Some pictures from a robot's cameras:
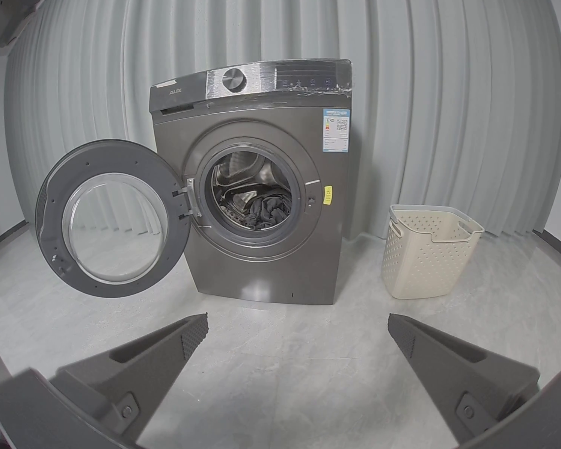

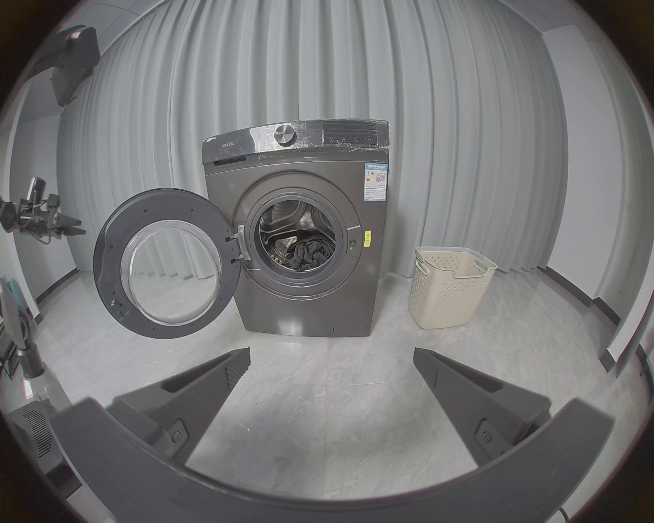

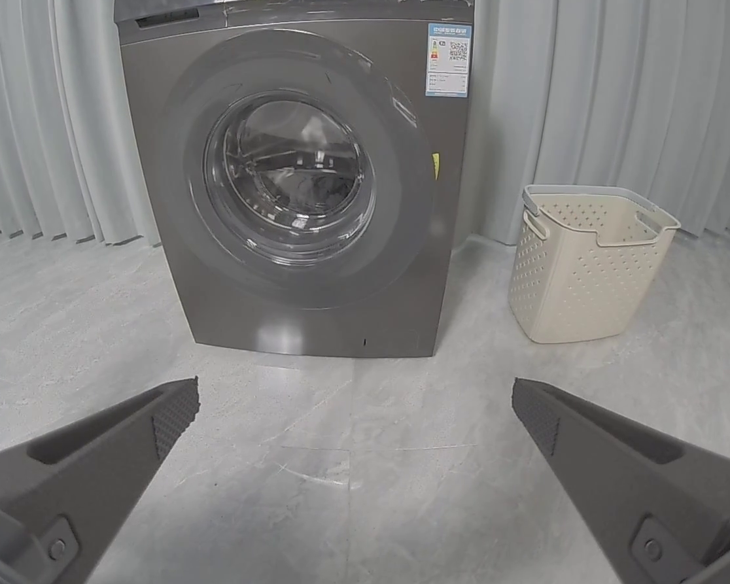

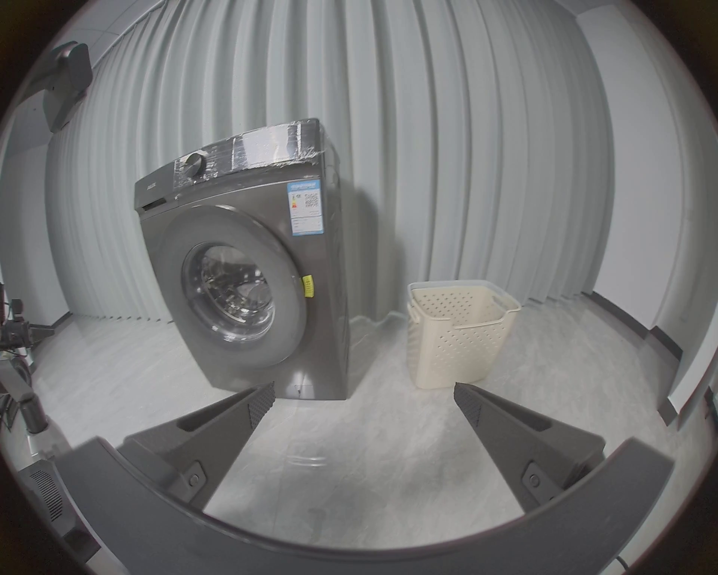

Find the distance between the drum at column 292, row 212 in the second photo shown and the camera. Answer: Roughly 792 millimetres.
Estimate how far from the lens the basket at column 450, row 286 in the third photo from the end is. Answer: 662 millimetres.
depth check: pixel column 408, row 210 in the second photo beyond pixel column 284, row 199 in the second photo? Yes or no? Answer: yes
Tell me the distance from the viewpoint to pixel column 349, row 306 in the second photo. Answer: It's about 678 millimetres away.
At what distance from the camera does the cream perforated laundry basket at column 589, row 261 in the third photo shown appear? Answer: 688 millimetres from the camera.
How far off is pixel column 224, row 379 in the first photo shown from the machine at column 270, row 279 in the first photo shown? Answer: The distance is about 376 millimetres.
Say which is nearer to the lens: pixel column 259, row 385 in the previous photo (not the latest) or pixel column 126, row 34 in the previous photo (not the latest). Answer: Closer: pixel column 126, row 34 in the previous photo (not the latest)
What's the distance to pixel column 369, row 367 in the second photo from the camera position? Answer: About 631 millimetres.
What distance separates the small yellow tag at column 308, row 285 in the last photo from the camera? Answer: 448 millimetres from the camera.
